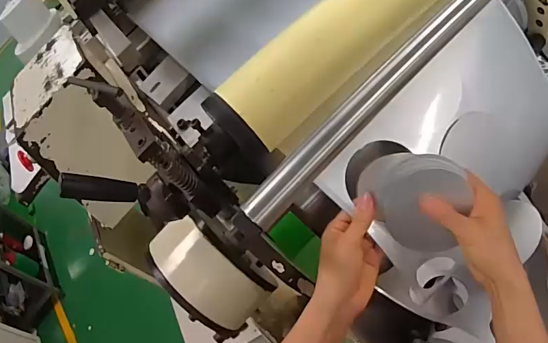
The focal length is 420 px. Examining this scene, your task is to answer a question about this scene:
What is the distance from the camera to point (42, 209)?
250.0 cm

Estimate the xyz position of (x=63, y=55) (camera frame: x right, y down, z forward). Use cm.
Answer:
(-32.4, -16.6, 55.8)

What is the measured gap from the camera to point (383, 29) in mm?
398

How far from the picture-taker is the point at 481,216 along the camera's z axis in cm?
35.2

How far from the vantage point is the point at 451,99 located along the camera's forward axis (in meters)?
0.449

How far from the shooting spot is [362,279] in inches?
15.33

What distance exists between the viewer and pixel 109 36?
42.2 centimetres

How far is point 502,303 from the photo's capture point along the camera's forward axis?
33.2 cm

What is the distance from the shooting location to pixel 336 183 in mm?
424

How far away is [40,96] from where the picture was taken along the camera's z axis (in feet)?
1.712
